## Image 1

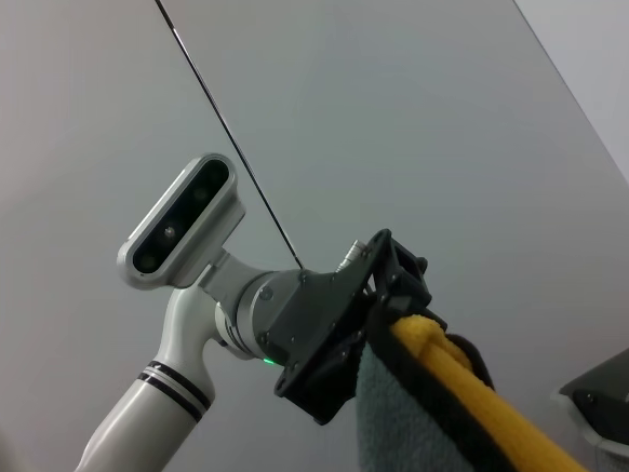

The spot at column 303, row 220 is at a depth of 782 mm.
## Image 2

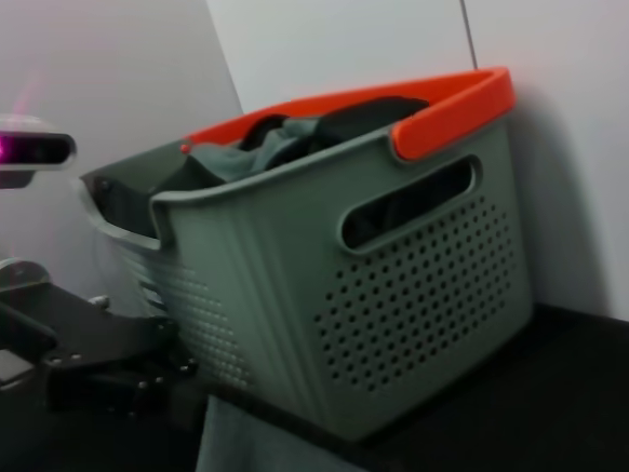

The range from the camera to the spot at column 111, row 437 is 502 mm.
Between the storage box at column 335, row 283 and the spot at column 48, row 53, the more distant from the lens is the spot at column 48, row 53.
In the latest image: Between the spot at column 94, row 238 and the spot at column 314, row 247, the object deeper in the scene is the spot at column 94, row 238.
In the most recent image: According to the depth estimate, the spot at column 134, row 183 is 626 mm from the camera.
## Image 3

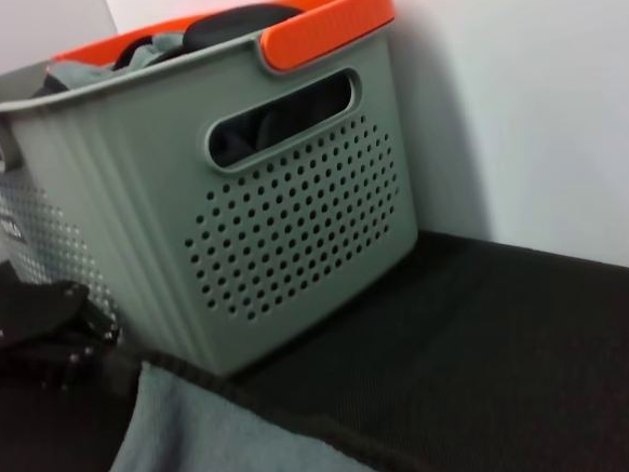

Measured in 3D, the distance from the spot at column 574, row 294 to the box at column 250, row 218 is 198 mm.
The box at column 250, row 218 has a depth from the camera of 375 mm.
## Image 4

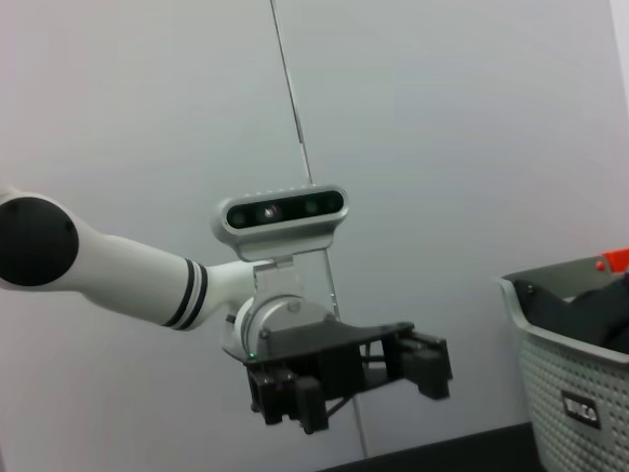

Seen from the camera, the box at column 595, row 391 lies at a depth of 468 mm.
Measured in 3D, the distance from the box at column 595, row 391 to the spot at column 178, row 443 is 461 mm.
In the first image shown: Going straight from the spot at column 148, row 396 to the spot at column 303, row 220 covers 367 mm.
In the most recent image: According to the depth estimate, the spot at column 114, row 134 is 726 mm from the camera.
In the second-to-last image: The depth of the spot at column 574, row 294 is 389 mm.
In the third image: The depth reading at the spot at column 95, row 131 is 321 mm.
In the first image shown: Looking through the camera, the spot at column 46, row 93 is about 818 mm away.
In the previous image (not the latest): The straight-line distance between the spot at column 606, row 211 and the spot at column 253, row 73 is 226 mm.
